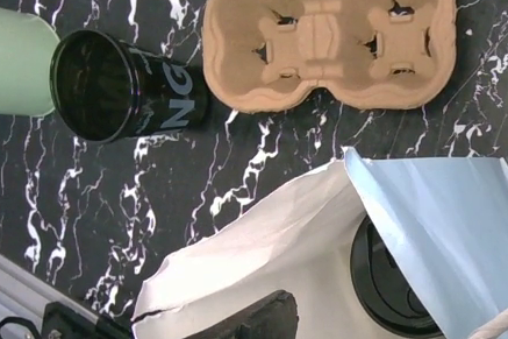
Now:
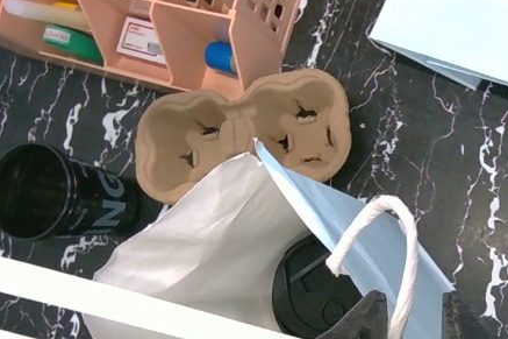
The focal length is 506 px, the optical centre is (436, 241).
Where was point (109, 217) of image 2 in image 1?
[178, 117]
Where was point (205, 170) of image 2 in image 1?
[281, 71]
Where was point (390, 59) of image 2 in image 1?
out of view
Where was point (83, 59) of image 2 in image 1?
out of view
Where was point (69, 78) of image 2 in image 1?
out of view
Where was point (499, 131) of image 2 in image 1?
out of view
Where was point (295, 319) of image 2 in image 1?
[376, 296]
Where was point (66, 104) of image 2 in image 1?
out of view
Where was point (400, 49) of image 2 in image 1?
out of view
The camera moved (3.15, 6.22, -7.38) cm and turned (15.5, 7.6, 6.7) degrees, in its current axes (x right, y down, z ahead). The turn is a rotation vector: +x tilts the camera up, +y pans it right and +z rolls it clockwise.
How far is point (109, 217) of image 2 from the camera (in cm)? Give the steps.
Match in image 1: (178, 117)
Lens distortion: small
Without the rotation = (178, 117) rotated by (-15.5, -7.6, -6.7) degrees = (88, 288)
Disparity in y = 288 − 217 = 71 px
Pixels from centre = 288 − 241 = 47 px
Depth = (focal length × move down − pixels from centre × move ahead) ÷ disparity = (506 × 6.22 − 47 × (-7.38)) ÷ 71 = (3147.32 − (-346.86)) ÷ 71 = 3494.18 ÷ 71 = 49.2 cm
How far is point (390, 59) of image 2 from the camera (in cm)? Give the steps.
Match in image 1: out of view, so can't triangulate
Depth ≈ 49.5 cm
